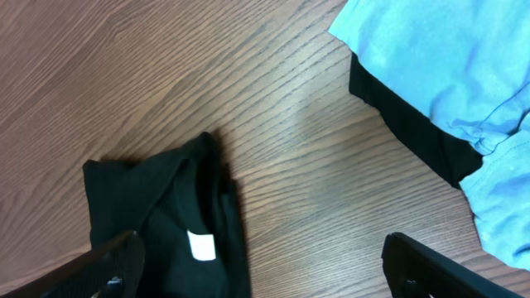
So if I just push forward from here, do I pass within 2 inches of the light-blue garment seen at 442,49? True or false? false
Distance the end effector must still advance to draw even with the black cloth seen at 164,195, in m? 0.179 metres
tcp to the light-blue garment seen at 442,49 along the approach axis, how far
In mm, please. 143 millimetres
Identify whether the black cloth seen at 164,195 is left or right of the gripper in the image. left
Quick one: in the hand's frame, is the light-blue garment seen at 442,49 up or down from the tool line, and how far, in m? up 0.056 metres
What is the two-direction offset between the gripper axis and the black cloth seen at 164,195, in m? left 0.111 metres / down 0.103 metres
